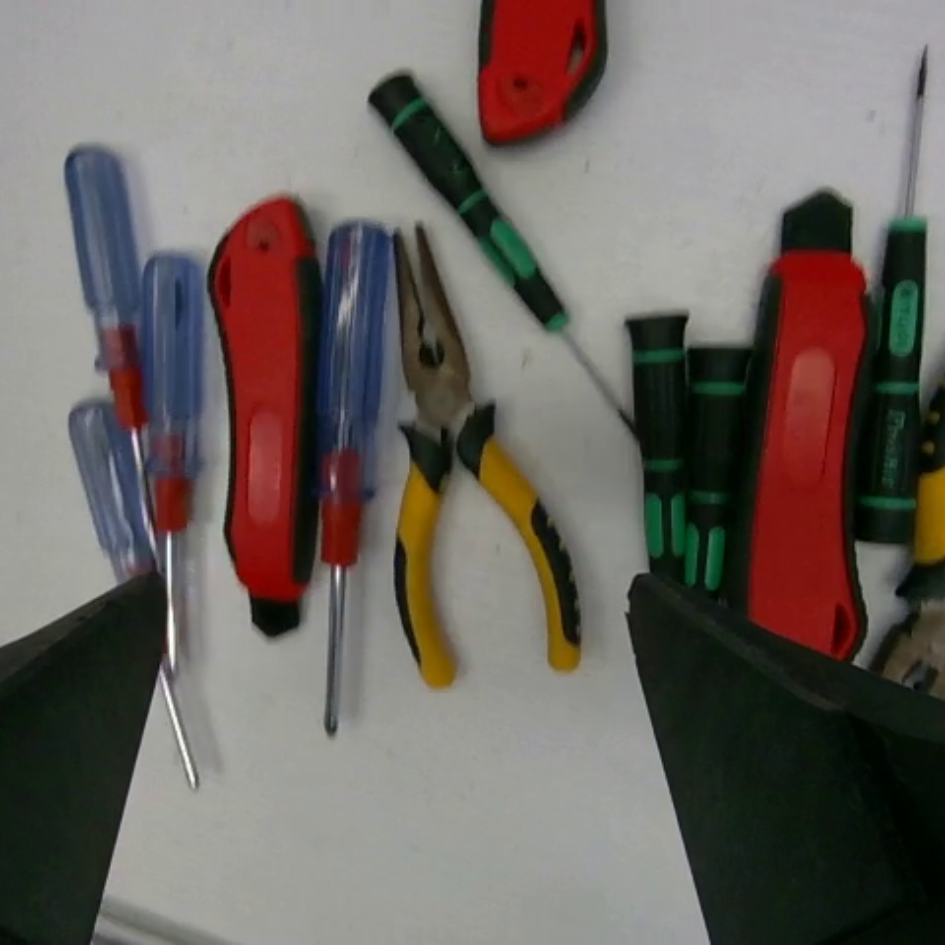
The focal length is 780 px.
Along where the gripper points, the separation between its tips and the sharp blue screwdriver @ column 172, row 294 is 6.0in.
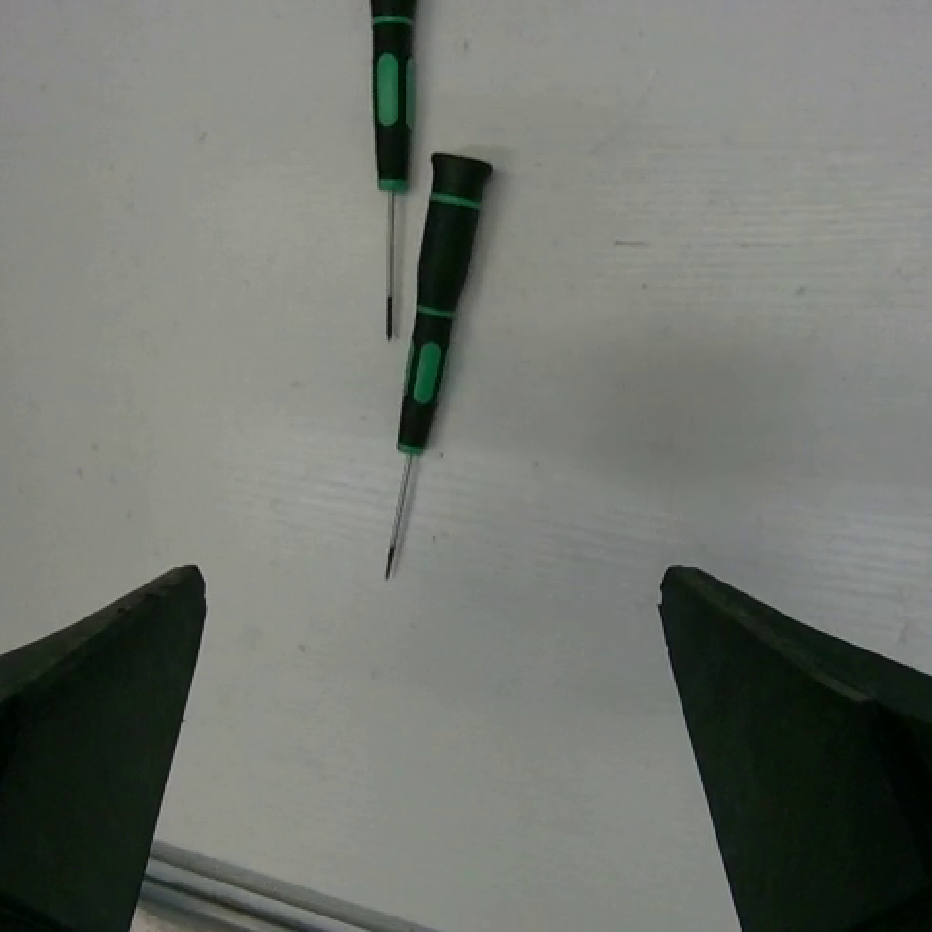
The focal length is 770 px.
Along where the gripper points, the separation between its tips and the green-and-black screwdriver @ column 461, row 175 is 5.5in.
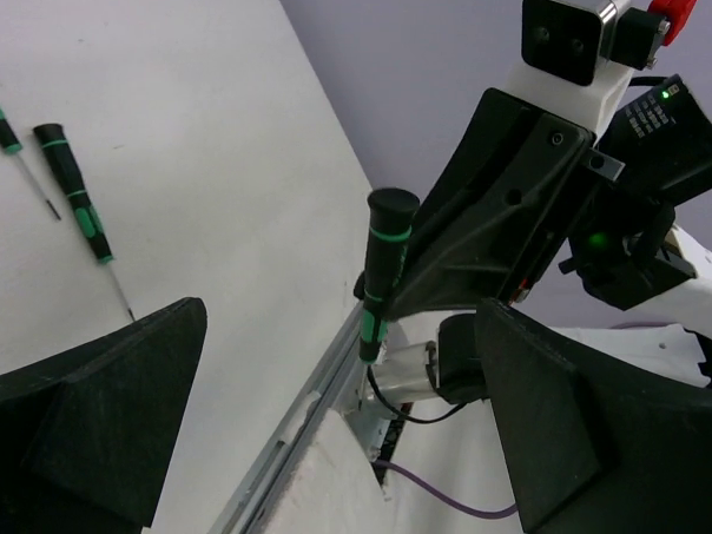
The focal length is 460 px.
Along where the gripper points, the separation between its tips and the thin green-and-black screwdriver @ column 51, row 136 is 6.6in.
